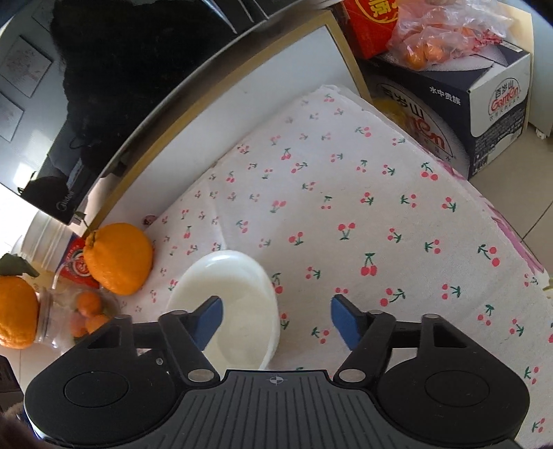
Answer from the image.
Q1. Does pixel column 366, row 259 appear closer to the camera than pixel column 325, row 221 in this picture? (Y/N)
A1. Y

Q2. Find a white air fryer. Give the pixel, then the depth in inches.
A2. Not found

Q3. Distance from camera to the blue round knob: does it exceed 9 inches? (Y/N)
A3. No blue round knob in this image

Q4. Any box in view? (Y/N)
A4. Y

